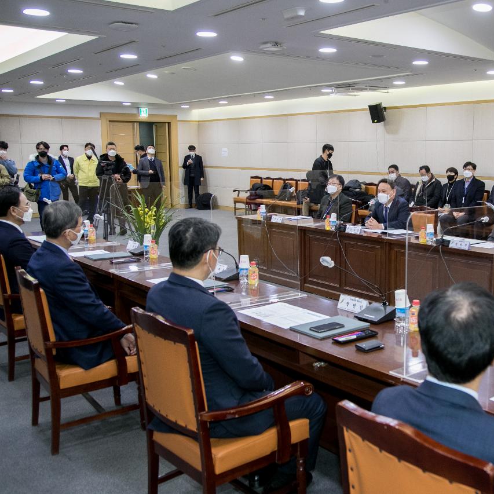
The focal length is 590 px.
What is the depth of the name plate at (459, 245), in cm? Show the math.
Endpoints: (449, 243), (470, 246)
Physical size ≈ 13.5 cm
Size in the image = sqrt((470 - 449)^2 + (246 - 243)^2) = 21 px
Distance from the camera = focal length * physical size / size in the image = 590 * 13.5 / 21 = 379.3 cm
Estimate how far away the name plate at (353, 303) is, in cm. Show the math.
Endpoints: (339, 297), (368, 305)
Physical size ≈ 15.9 cm
Size in the image = sqrt((368 - 339)^2 + (305 - 297)^2) = 30 px
Distance from the camera = focal length * physical size / size in the image = 590 * 15.9 / 30 = 312.7 cm
